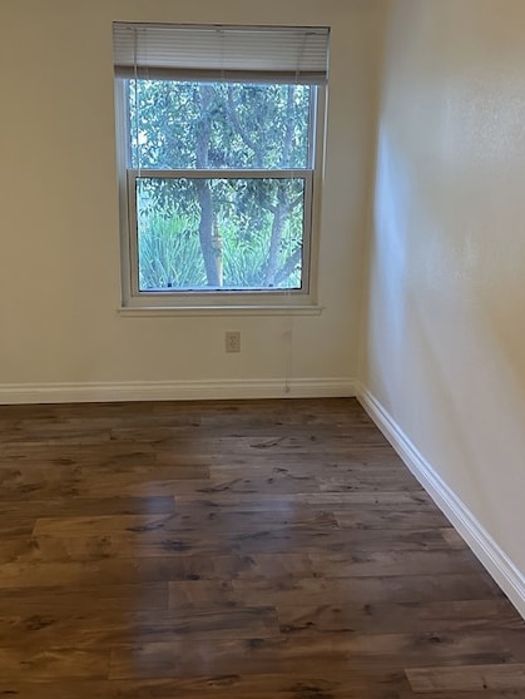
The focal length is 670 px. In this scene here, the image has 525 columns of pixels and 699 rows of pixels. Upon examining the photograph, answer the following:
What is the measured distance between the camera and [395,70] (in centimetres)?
324

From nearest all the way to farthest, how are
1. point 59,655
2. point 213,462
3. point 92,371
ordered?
1. point 59,655
2. point 213,462
3. point 92,371

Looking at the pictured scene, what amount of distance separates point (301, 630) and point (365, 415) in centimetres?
178

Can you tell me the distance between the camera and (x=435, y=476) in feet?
9.47

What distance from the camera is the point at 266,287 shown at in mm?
3825

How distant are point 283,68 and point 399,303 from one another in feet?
4.47

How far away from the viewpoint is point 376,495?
2904mm

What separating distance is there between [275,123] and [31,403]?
2.05 m

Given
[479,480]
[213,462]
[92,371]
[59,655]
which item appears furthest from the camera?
[92,371]

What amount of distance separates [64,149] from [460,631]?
2.80 metres

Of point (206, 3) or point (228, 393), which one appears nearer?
point (206, 3)

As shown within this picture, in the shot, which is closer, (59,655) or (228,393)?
(59,655)

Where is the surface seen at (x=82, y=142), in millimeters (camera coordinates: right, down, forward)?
(-936, -1076, 3400)

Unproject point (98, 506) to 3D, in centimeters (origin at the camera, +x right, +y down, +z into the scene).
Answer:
(-67, 64, 271)

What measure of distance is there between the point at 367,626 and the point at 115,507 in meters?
1.11

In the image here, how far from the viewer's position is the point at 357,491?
2.93 metres

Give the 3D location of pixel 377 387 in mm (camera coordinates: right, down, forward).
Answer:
(612, 201, 3655)

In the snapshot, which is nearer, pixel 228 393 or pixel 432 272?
pixel 432 272

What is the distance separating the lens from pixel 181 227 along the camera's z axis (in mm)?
3643

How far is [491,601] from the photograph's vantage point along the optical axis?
226cm

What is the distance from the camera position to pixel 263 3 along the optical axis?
3.34 meters

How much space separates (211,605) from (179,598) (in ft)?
0.35

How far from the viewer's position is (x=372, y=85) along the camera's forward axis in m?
3.53
